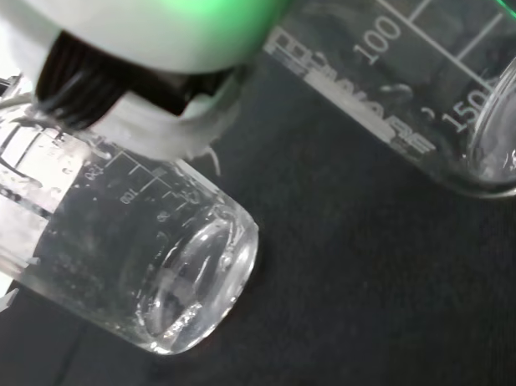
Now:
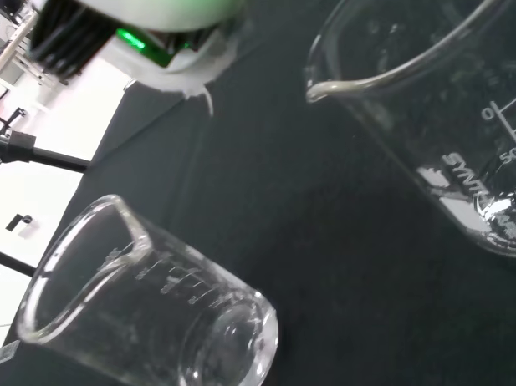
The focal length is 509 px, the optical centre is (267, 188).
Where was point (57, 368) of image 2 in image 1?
[42, 312]
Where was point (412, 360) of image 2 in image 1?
[422, 267]
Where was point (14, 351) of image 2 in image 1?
[13, 299]
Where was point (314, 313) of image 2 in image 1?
[303, 226]
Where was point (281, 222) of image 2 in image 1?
[282, 134]
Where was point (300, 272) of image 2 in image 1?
[294, 183]
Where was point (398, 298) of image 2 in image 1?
[411, 193]
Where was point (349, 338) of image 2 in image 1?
[341, 249]
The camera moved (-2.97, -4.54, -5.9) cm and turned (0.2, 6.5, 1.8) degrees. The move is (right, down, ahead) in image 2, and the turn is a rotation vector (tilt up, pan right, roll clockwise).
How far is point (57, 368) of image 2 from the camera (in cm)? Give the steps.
Same point in image 1: (42, 312)
Lens distortion: small
With the camera's turn undone = (42, 312) rotated by (-0.2, -6.5, -1.8) degrees = (-27, 330)
Disparity in x = -27 - 57 = -84 px
Pixels from centre = -27 - 267 = -294 px
Depth = (focal length * move right - pixels from centre * move ahead) / disparity = (509 * (-2.97) - (-294) * (-5.9)) / (-84) = (-1511.73 - 1734.6) / (-84) = -3246.33 / (-84) = 38.6 cm
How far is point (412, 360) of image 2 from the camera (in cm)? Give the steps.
Same point in image 1: (422, 267)
Lens distortion: small
With the camera's turn undone = (422, 267) rotated by (-0.2, -6.5, -1.8) degrees = (363, 263)
Disparity in y = 263 - 360 = -97 px
Pixels from centre = 263 - 188 = 75 px
Depth = (focal length * move down - pixels from centre * move ahead) / disparity = (509 * (-4.54) - 75 * (-5.9)) / (-97) = (-2310.86 - (-442.5)) / (-97) = -1868.36 / (-97) = 19.3 cm
